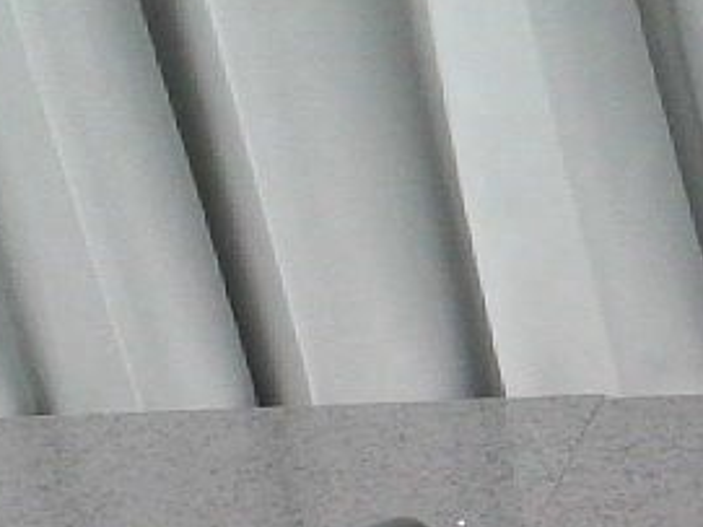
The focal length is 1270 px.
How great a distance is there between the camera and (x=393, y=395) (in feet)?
2.411

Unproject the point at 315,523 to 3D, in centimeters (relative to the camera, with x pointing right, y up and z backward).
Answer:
(-1.7, -12.2, -60.0)

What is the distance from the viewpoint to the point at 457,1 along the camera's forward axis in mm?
645

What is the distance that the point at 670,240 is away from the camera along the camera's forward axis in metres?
0.645

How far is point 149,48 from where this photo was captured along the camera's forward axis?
0.736 metres

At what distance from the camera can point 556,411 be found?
66.1 centimetres

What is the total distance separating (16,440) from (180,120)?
0.709ft

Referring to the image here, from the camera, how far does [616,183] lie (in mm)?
635

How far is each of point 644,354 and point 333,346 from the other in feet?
0.597

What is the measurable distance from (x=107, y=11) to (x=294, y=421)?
246 millimetres

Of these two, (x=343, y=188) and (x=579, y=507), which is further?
(x=343, y=188)

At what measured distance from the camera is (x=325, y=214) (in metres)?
0.708

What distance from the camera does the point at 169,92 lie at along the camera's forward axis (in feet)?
2.500

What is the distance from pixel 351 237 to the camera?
0.710m

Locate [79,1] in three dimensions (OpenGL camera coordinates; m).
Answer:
(-0.143, 0.139, -0.713)

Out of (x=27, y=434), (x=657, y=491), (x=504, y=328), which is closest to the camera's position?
(x=657, y=491)

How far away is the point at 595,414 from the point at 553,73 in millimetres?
175

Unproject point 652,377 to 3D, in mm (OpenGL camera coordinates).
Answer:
(160, -61, -662)

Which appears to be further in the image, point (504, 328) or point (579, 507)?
point (504, 328)

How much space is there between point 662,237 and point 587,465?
13.0cm

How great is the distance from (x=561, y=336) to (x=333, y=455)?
0.452 feet

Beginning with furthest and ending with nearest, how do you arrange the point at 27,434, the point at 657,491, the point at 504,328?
1. the point at 27,434
2. the point at 504,328
3. the point at 657,491
